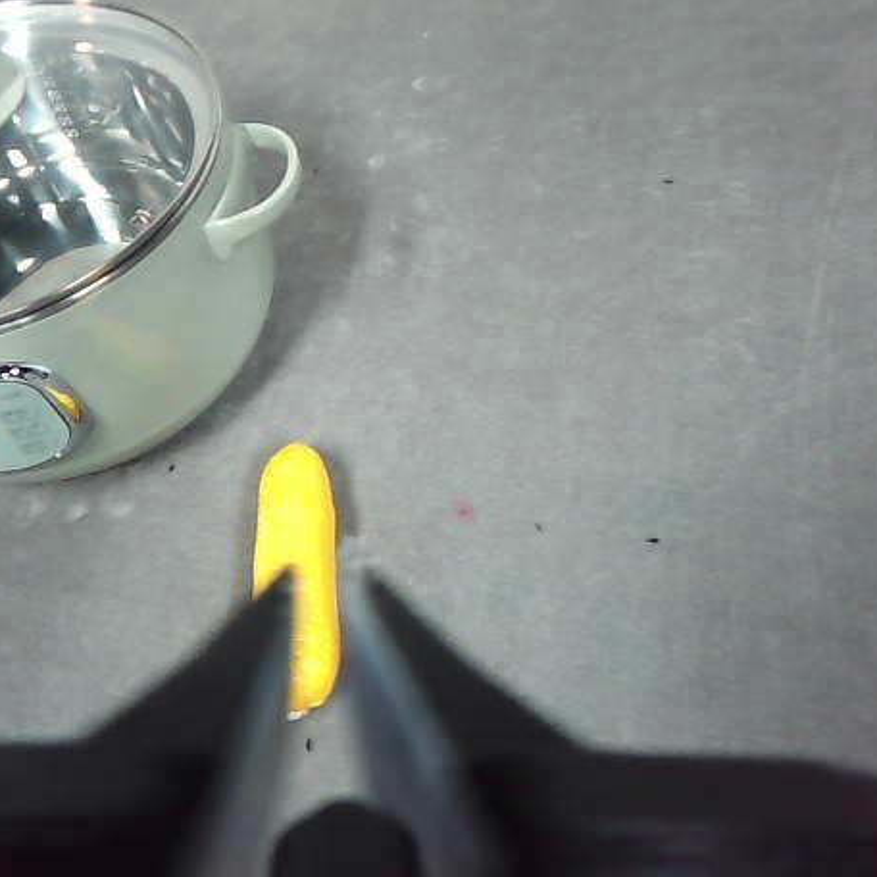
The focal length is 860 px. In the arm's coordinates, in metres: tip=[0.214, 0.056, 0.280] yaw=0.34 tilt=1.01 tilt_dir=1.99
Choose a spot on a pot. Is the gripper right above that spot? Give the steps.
Pot: pixel (168, 366)
Spot straight below the gripper: (408, 874)
Offset right in the image ≈ -0.102 m
Offset up in the image ≈ 0.204 m
Image right, in the arm's axes = (cos(yaw), sin(yaw)) = (cos(0.34), sin(0.34)) = (0.943, 0.333)
Image up, in the arm's axes = (-sin(yaw), cos(yaw)) = (-0.333, 0.943)
Move = offset right × image right + offset up × image up = -0.102 × (0.943, 0.333) + 0.204 × (-0.333, 0.943) = (-0.164, 0.158) m
New position = tip + move = (0.214, 0.056) + (-0.164, 0.158) = (0.050, 0.214) m
Length of the move = √((-0.164)² + 0.158²) = 0.228 m
Lined up (within 0.02 m)? 0.228 ≥ 0.02, so no
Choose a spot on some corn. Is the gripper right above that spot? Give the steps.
Corn: pixel (295, 533)
Spot straight below the gripper: (408, 874)
Offset right in the image ≈ -0.044 m
Offset up in the image ≈ 0.132 m
Image right, in the arm's axes = (cos(yaw), sin(yaw)) = (cos(0.34), sin(0.34)) = (0.943, 0.333)
Image up, in the arm's axes = (-sin(yaw), cos(yaw)) = (-0.333, 0.943)
Move = offset right × image right + offset up × image up = -0.044 × (0.943, 0.333) + 0.132 × (-0.333, 0.943) = (-0.085, 0.110) m
New position = tip + move = (0.214, 0.056) + (-0.085, 0.110) = (0.129, 0.166) m
Length of the move = √((-0.085)² + 0.110²) = 0.139 m
Lined up (within 0.02 m)? 0.139 ≥ 0.02, so no
